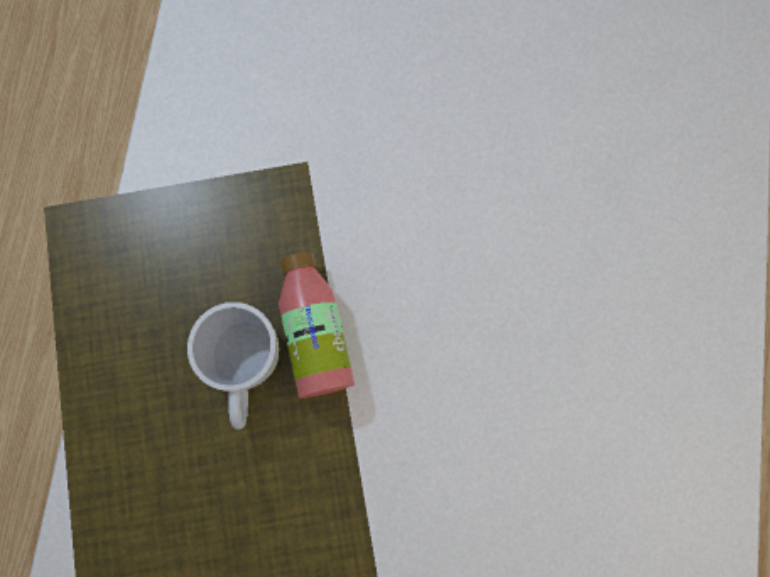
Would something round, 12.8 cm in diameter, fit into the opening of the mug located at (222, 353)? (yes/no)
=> no
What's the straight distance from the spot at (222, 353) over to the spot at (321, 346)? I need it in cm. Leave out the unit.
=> 10.7
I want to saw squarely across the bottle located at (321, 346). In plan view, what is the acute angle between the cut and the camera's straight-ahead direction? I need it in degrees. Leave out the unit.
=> 76
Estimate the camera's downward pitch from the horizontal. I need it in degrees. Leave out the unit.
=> 80
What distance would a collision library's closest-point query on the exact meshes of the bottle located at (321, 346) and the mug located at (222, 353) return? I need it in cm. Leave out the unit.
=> 0.7
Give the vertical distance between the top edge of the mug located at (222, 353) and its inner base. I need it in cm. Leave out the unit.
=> 5.8
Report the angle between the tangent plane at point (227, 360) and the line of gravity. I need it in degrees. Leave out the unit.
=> 89
